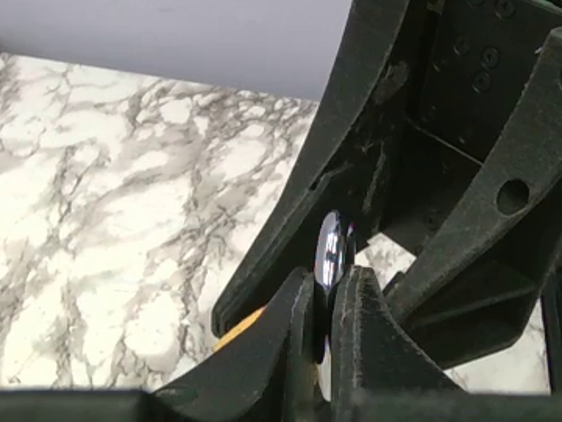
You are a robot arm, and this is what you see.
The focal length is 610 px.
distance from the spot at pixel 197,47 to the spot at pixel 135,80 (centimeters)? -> roughly 9.4cm
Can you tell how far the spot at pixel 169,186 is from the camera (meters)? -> Looks like 0.668m.
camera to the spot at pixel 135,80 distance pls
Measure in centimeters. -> Around 82.7cm.
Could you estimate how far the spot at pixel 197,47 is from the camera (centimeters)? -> About 84.7cm from the camera.
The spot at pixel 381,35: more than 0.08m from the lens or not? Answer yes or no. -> Yes.
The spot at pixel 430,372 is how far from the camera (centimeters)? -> The camera is 8.1cm from the spot at pixel 430,372.
